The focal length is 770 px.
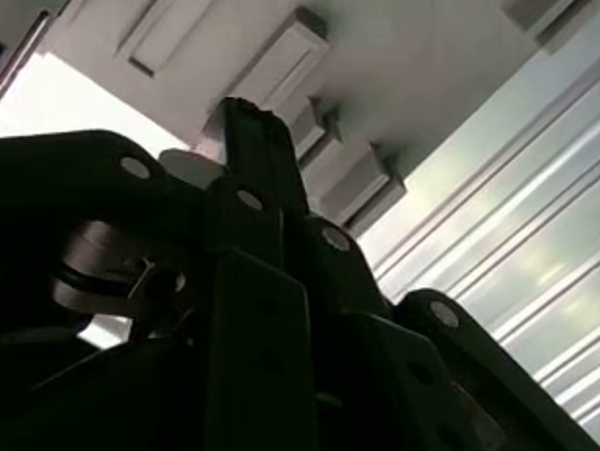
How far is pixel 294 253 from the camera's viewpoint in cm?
12.2

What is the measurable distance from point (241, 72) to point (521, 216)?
0.152 meters

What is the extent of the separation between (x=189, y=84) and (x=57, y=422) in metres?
0.255

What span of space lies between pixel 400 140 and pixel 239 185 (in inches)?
8.87

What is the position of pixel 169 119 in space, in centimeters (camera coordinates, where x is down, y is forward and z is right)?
(-4.5, 32.2, -5.5)

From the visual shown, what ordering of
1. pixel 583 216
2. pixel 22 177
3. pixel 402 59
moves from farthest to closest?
1. pixel 583 216
2. pixel 402 59
3. pixel 22 177

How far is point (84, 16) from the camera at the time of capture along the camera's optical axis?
0.294m

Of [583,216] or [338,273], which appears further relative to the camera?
[583,216]

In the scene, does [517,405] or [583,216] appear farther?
[583,216]

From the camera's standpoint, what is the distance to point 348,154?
13.42 inches

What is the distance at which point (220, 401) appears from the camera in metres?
0.076

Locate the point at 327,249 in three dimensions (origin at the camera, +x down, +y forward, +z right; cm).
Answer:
(0.4, 12.2, 0.4)

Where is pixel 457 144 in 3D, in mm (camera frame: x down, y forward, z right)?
(-36, 351, 68)

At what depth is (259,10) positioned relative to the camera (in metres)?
0.301

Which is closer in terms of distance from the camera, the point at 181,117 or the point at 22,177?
the point at 22,177

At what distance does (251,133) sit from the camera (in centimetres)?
15.1

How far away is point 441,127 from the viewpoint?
1.115 feet

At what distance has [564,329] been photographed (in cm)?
41.8

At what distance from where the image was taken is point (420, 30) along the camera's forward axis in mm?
313

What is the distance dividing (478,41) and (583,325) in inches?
6.85

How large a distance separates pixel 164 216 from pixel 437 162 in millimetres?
257

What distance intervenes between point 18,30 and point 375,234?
0.809ft

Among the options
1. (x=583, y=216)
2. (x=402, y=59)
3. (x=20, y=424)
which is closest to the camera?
(x=20, y=424)
